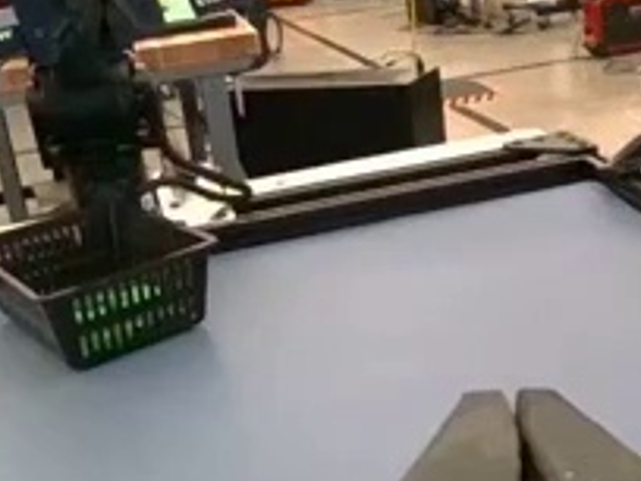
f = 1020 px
Depth reading at the surface at x=378, y=139, in cm?
253.0 centimeters

Depth reading at the surface at x=246, y=199, in cm?
78.7 centimeters

Depth reading at the surface at x=171, y=253, in cm?
66.3 centimeters

Depth reading at the surface at x=532, y=92, in cm?
419.7 centimeters

Depth reading at the surface at x=296, y=262, in cm?
71.5 centimeters

